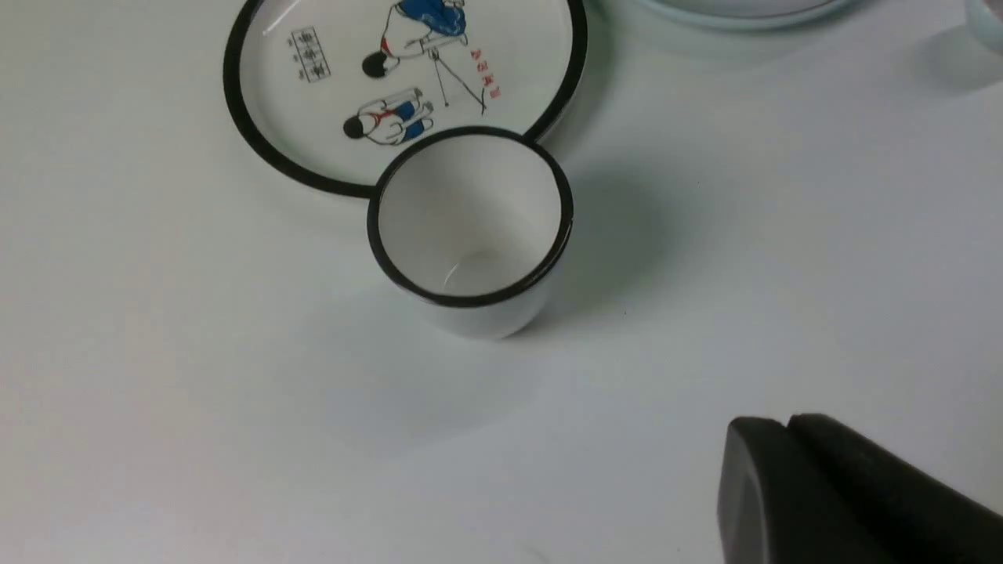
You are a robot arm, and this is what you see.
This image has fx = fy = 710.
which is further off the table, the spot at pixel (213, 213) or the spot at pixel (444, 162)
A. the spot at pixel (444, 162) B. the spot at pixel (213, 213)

A. the spot at pixel (444, 162)

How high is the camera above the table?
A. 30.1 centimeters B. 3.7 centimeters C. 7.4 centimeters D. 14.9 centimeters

A. 30.1 centimeters

